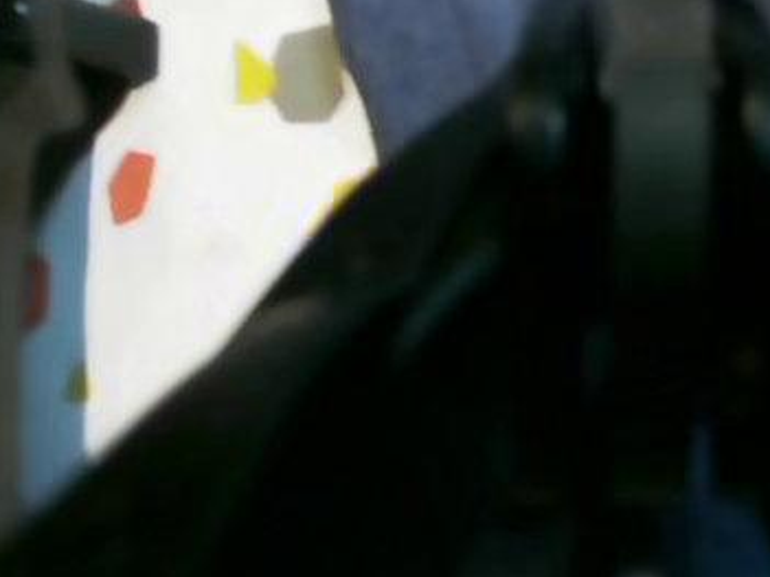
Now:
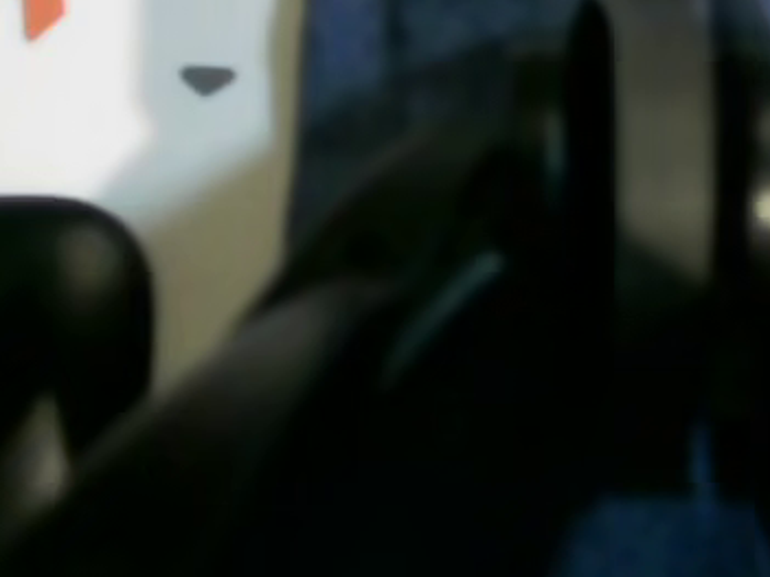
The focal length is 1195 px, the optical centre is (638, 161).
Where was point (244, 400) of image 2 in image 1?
on the gripper
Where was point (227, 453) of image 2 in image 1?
on the gripper
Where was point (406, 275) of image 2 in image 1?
on the gripper
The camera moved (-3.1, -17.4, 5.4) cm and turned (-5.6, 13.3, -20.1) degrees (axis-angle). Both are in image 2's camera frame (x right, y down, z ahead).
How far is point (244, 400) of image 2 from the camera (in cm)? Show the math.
Match in image 1: it moves with the camera, so can't triangulate
Depth by eye ≈ 7.3 cm
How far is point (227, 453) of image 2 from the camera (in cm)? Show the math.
Match in image 1: it moves with the camera, so can't triangulate
Depth by eye ≈ 6.9 cm
